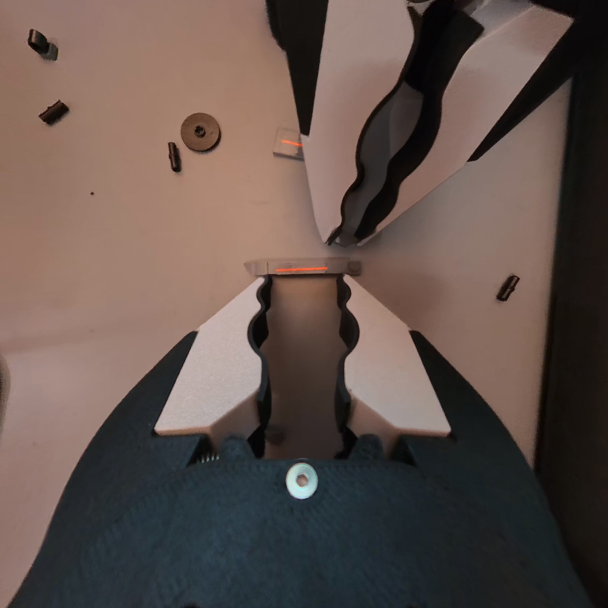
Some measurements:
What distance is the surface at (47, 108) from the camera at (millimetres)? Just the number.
153
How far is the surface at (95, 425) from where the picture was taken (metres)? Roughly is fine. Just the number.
0.15
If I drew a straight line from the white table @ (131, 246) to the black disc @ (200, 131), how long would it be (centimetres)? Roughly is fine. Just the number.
8
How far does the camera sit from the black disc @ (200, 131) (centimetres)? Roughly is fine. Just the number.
16
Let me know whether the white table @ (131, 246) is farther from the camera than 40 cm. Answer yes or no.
No.
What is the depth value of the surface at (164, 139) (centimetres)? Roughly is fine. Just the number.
16
